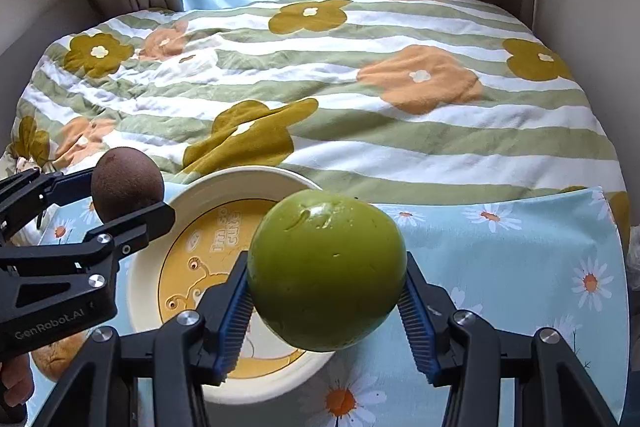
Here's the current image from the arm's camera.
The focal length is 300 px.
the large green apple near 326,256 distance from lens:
8 cm
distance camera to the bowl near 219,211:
28 cm
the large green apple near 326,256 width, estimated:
5 cm
